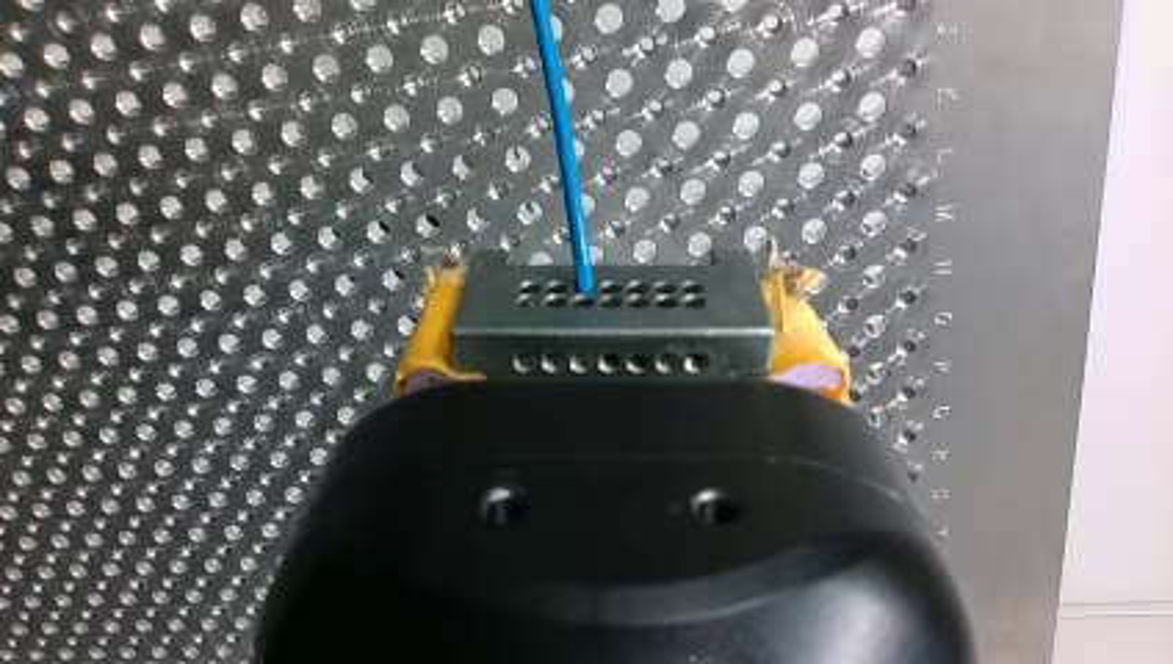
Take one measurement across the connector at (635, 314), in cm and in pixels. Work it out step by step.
True size: about 4.3 cm
Endpoints: (457, 314), (767, 314)
Size in pixels = 767 - 457 = 310 px
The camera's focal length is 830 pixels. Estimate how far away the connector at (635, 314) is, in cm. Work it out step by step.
Depth = focal length * true size / size in pixels = 830 * 4.3 / 310 = 11.5 cm
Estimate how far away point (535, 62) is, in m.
0.28
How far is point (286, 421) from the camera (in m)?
0.37
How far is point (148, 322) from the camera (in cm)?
35.1
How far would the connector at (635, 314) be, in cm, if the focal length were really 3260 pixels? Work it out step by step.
Depth = focal length * true size / size in pixels = 3260 * 4.3 / 310 = 45.2 cm
